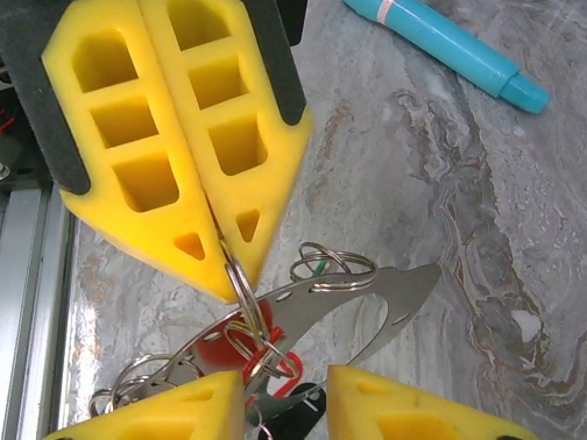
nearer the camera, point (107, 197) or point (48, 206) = point (107, 197)
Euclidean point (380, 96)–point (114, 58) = 35 cm
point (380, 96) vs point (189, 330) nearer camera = point (189, 330)
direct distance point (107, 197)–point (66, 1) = 4 cm
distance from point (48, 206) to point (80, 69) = 28 cm
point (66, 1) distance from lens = 8 cm
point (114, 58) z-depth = 9 cm
